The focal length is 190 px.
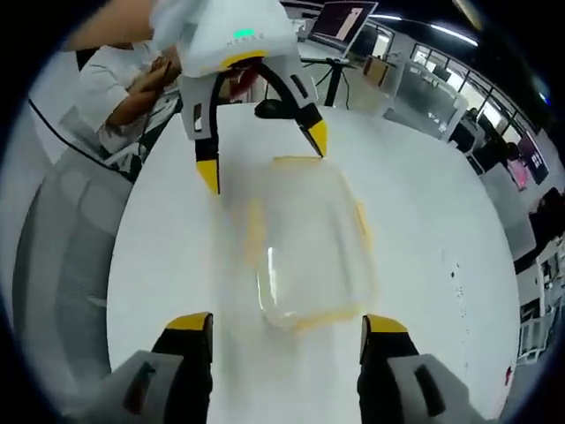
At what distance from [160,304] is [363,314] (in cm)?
25.9

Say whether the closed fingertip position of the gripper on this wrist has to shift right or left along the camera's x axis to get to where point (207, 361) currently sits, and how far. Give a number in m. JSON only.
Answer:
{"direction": "left", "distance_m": 0.051}

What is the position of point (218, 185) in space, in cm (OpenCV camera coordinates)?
(-7.0, -4.3, 19.0)

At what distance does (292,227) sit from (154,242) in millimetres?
203

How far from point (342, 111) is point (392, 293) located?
0.480 m

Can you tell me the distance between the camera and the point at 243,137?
1.115ft

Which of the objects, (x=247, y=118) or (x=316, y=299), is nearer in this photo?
(x=316, y=299)

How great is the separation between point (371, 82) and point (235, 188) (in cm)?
430.5

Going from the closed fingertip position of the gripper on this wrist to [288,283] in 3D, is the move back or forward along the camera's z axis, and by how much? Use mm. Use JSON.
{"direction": "forward", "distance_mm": 88}

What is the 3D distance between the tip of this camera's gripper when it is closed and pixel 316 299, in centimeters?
9.2

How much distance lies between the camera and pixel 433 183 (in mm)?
342

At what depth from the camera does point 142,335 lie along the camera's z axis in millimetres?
159

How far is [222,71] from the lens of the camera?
111 mm

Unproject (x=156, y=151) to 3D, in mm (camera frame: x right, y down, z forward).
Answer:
(-274, -162, 314)

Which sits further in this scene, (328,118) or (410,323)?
(328,118)

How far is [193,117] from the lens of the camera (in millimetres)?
129

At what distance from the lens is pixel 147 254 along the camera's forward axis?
213mm

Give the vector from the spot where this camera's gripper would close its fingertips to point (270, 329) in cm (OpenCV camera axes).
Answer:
(-2.5, 6.2, 6.1)

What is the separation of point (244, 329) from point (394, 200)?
0.315 metres

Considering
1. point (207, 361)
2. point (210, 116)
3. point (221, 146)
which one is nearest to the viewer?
point (207, 361)

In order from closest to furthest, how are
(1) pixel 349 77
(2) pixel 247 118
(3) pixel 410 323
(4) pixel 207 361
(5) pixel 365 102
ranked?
(4) pixel 207 361 < (3) pixel 410 323 < (2) pixel 247 118 < (5) pixel 365 102 < (1) pixel 349 77

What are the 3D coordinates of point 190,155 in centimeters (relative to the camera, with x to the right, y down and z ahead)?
(-17.8, -13.7, 30.9)

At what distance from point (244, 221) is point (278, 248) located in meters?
0.060

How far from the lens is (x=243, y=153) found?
31.6 cm

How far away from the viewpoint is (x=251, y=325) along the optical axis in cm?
18.9

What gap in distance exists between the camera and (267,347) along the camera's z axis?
17.8 centimetres

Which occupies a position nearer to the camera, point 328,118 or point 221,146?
point 221,146
